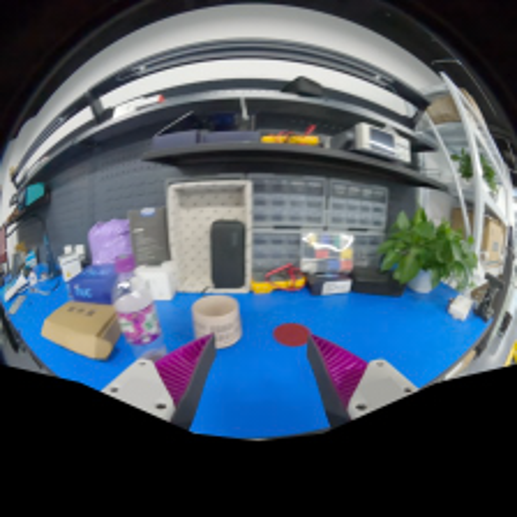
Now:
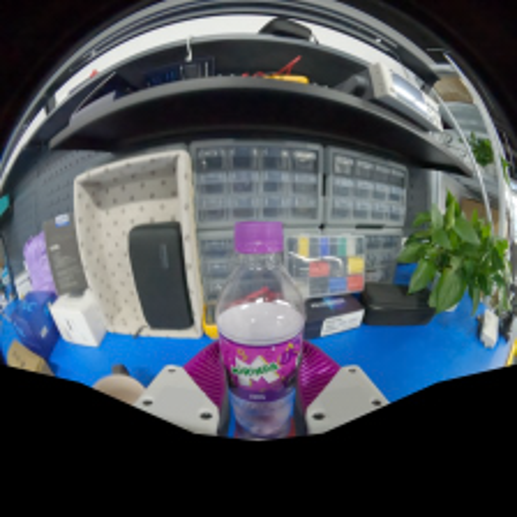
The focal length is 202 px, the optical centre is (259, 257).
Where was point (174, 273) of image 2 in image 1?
[238, 249]
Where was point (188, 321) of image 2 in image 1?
[241, 282]
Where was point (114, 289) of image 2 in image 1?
[184, 263]
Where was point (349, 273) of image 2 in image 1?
[342, 258]
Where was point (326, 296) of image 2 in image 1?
[327, 271]
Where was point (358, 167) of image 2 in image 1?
[350, 190]
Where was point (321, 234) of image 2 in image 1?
[324, 233]
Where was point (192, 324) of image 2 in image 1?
[244, 284]
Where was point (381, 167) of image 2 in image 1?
[367, 189]
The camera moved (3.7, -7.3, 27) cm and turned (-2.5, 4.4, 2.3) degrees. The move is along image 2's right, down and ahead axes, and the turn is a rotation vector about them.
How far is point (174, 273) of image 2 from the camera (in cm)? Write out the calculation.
Match in image 1: (238, 249)
Lens distortion: too large to triangulate
Depth by eye: about 32.2 cm
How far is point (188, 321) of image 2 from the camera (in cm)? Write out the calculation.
Match in image 1: (241, 282)
Lens distortion: too large to triangulate
Depth by eye: about 36.5 cm
